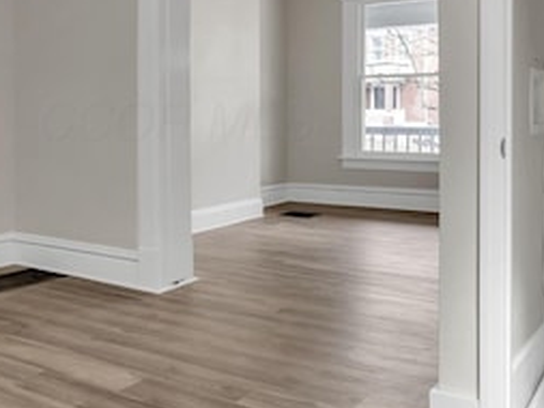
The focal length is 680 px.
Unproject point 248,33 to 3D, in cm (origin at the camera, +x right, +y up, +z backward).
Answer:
(-25, 179, -697)

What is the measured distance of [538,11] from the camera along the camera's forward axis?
2.80 meters

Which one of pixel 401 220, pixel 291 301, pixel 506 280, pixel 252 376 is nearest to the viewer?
pixel 506 280

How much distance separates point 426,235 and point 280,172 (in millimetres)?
2484

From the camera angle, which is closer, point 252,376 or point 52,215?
point 252,376

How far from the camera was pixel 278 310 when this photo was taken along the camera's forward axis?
385 centimetres

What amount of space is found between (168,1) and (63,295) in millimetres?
1888

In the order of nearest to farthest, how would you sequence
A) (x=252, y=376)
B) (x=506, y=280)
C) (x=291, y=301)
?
(x=506, y=280) < (x=252, y=376) < (x=291, y=301)

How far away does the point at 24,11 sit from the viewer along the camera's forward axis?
4.46m

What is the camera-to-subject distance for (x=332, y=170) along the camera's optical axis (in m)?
8.12

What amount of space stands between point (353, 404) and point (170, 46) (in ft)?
7.88

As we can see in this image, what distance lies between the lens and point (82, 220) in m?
4.40

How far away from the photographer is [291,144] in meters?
8.35

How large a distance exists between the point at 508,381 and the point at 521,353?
1.19 ft

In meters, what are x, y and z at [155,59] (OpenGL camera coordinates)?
(-0.71, 0.89, -4.03)

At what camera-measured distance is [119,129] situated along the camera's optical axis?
13.7ft

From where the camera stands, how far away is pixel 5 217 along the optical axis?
463 cm

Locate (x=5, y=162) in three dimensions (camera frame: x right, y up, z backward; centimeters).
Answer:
(-187, 29, -457)

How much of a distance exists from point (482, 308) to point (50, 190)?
3.16 metres

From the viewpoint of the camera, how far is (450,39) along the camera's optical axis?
217cm

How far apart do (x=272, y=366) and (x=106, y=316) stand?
41.7 inches

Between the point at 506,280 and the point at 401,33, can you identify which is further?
the point at 401,33

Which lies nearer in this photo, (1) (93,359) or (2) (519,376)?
(2) (519,376)
